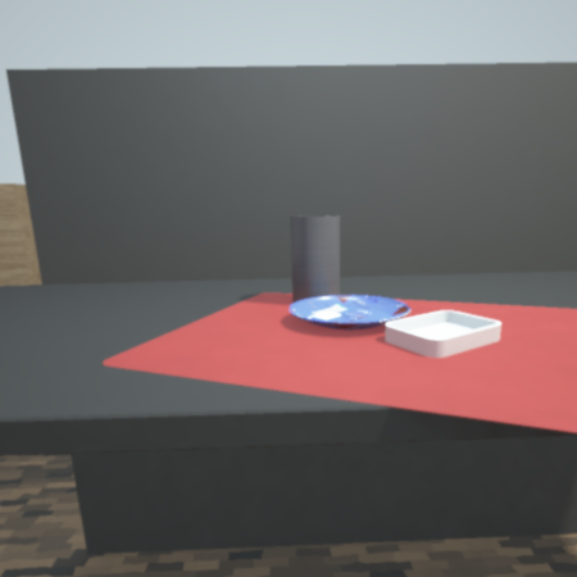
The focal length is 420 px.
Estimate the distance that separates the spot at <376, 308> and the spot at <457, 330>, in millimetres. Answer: 126 millimeters.
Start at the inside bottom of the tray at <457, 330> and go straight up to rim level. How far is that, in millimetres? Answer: 14 millimeters.
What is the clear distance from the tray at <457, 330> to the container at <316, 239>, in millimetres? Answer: 164 millimeters.
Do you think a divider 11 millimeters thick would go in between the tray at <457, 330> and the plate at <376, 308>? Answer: Nope.
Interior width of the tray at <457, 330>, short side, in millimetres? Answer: 69 millimeters.
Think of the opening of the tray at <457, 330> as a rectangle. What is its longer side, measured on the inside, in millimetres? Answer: 100 millimeters.
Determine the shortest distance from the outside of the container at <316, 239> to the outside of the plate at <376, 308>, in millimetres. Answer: 10 millimeters.
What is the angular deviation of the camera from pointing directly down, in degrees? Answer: 80°.
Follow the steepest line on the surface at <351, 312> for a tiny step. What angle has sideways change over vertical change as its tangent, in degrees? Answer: 89°.
